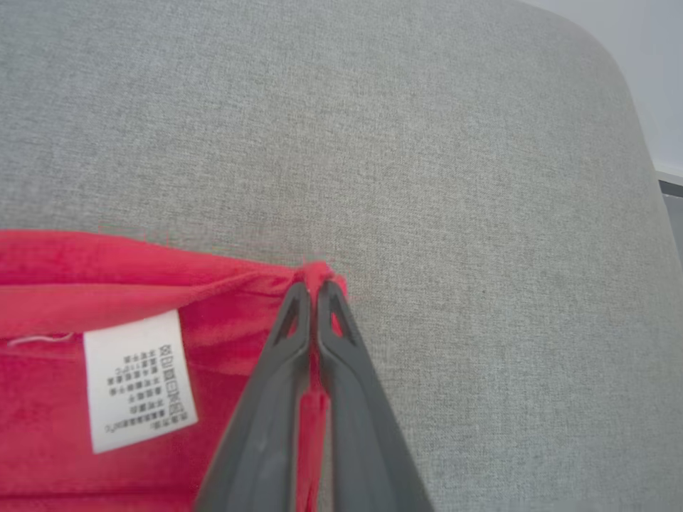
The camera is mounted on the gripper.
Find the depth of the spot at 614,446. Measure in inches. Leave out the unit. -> 6.9
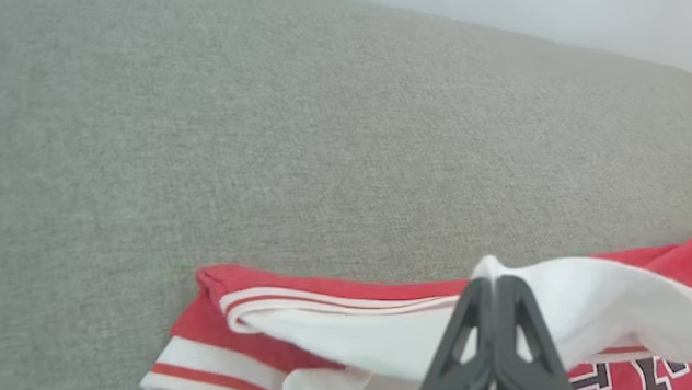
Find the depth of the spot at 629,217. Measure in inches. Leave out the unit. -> 14.0
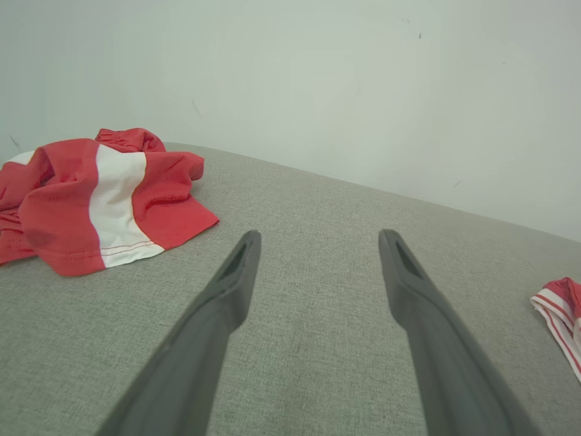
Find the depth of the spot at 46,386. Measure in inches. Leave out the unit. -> 6.6
